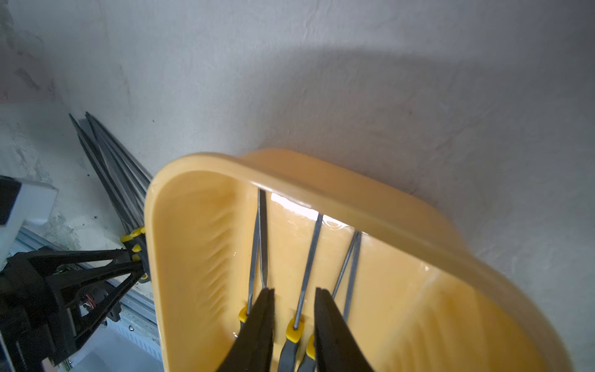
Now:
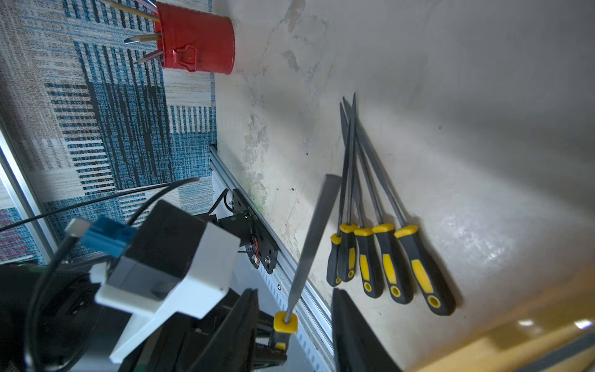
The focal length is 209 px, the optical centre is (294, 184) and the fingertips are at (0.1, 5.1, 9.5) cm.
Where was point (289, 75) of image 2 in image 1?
[33, 96]
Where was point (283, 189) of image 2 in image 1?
[88, 222]
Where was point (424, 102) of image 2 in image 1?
[135, 101]
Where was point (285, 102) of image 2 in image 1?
[44, 127]
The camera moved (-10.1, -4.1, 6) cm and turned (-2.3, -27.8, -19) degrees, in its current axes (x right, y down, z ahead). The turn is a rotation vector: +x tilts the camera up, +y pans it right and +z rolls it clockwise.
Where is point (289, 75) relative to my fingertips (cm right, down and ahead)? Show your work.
In image 1: (33, 96)
Lens distortion: small
With the camera's turn undone = (33, 96) rotated by (2.3, 27.8, 19) degrees = (227, 70)
Disparity in x = 227 − 289 = -62 px
Pixels from centre = 227 − 294 = -67 px
Depth = (focal length × move right − pixels from centre × move ahead) / disparity = (209 × (-10.1) − (-67) × 6) / (-62) = (-2110.9 − (-402)) / (-62) = -1708.9 / (-62) = 27.6 cm
Right of the camera ≈ -0.6 cm
Down from the camera ≈ -13.4 cm
From the fingertips = (right, down, depth) − fingertips = (-0.6, -13.4, 27.6) − (0.1, 5.1, 9.5) = (-0.7, -18.5, 18.1) cm
Between the fingers? no
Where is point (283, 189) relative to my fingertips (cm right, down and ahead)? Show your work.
In image 1: (88, 222)
Lens distortion: small
With the camera's turn undone = (88, 222) rotated by (2.3, 27.8, 19) degrees = (230, 168)
Disparity in x = 230 − 283 = -53 px
Pixels from centre = 230 − 294 = -64 px
Depth = (focal length × move right − pixels from centre × move ahead) / disparity = (209 × (-10.1) − (-64) × 6) / (-53) = (-2110.9 − (-384)) / (-53) = -1726.9 / (-53) = 32.6 cm
Right of the camera = (x − centre x) × depth / focal length = (283 − 294) × 32.6 / 209 = -1.7 cm
Down from the camera = (y − centre y) × depth / focal length = (189 − 184) × 32.6 / 209 = 0.8 cm
From the fingertips = (right, down, depth) − fingertips = (-1.7, 0.8, 32.6) − (0.1, 5.1, 9.5) = (-1.8, -4.3, 23.1) cm
Between the fingers? no
